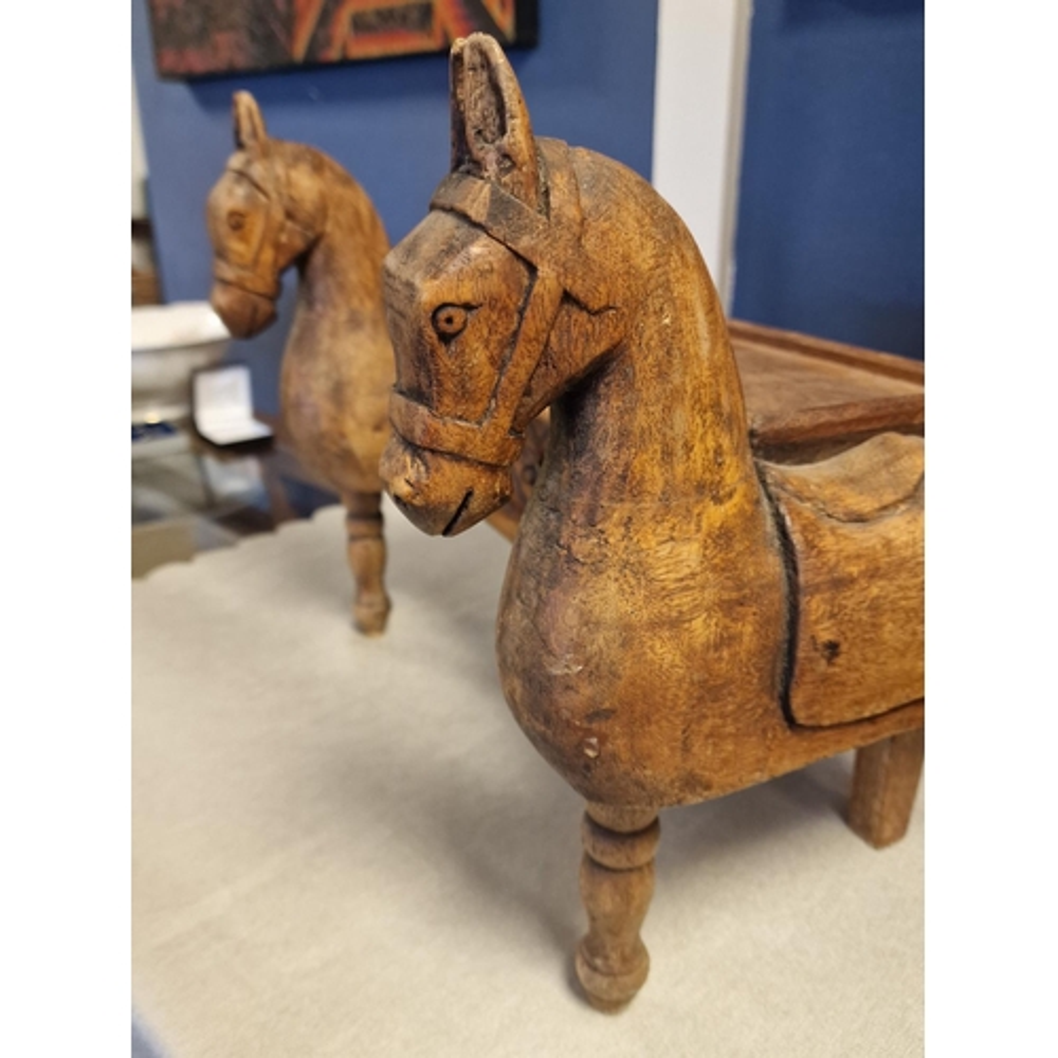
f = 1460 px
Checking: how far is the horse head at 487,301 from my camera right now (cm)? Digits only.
39.8
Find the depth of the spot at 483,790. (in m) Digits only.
0.657
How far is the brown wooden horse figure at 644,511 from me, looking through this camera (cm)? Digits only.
44.0
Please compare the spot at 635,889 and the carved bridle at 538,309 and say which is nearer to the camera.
carved bridle at 538,309
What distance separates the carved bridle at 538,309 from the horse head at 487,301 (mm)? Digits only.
15
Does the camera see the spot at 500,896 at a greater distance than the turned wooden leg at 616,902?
yes
